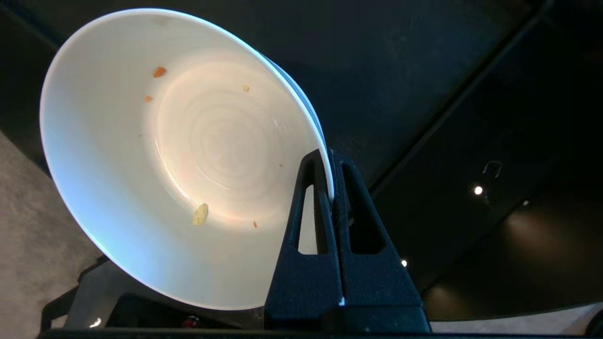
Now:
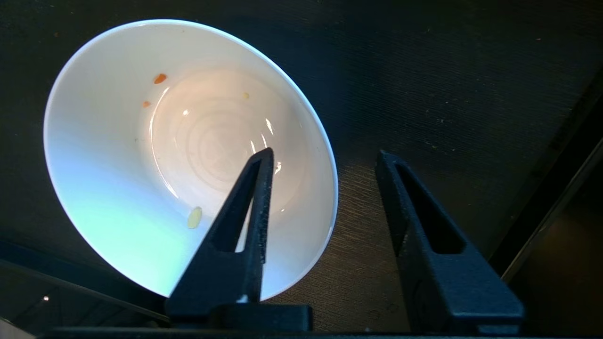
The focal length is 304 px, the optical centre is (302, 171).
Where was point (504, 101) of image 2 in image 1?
[444, 47]
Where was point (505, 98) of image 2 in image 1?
[445, 45]
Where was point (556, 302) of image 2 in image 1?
[438, 199]
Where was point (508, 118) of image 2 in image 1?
[443, 58]
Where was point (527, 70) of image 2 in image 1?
[460, 32]
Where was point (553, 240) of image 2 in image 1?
[447, 150]
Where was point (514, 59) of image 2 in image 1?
[455, 23]
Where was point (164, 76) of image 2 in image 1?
moved
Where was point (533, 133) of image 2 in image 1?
[454, 73]
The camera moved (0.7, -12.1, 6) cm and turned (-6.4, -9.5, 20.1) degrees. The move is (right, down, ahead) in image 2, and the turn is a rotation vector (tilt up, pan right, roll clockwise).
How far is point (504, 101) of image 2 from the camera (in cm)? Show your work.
In image 1: (444, 47)
Lens distortion: small
Corrected for the turn = (444, 47) rotated by (6.4, 9.5, -20.1) degrees = (454, -66)
Disparity in y = -66 - 101 = -167 px
Pixels from centre = -66 - 171 = -237 px
Depth = (focal length * move down - pixels from centre * move ahead) / disparity = (304 * (-12.1) - (-237) * 6) / (-167) = (-3678.4 - (-1422)) / (-167) = -2256.4 / (-167) = 13.5 cm
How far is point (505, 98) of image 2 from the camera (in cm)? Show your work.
In image 1: (445, 45)
Lens distortion: small
Corrected for the turn = (445, 45) rotated by (6.4, 9.5, -20.1) degrees = (454, -69)
Disparity in y = -69 - 98 = -167 px
Pixels from centre = -69 - 171 = -240 px
Depth = (focal length * move down - pixels from centre * move ahead) / disparity = (304 * (-12.1) - (-240) * 6) / (-167) = (-3678.4 - (-1440)) / (-167) = -2238.4 / (-167) = 13.4 cm
